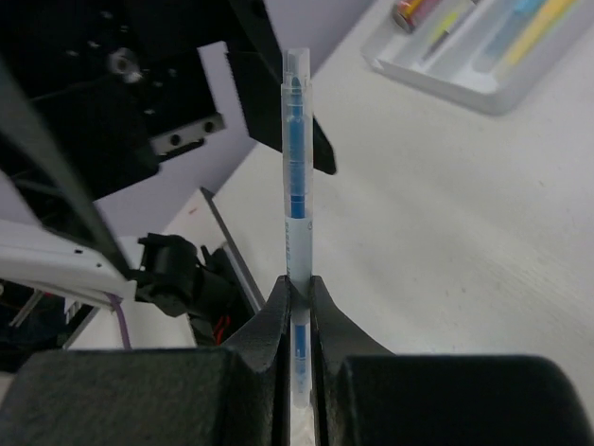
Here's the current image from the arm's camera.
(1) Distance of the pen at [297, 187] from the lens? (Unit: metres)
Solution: Roughly 0.126 metres
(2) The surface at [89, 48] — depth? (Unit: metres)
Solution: Roughly 0.164 metres
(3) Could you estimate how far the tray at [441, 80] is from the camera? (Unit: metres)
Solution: Roughly 0.434 metres
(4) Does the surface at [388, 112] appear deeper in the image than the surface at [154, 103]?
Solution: Yes
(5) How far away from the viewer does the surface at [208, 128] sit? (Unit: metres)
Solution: Roughly 0.210 metres
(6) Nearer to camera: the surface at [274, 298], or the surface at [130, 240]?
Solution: The surface at [274, 298]
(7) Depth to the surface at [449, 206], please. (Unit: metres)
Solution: Roughly 0.388 metres
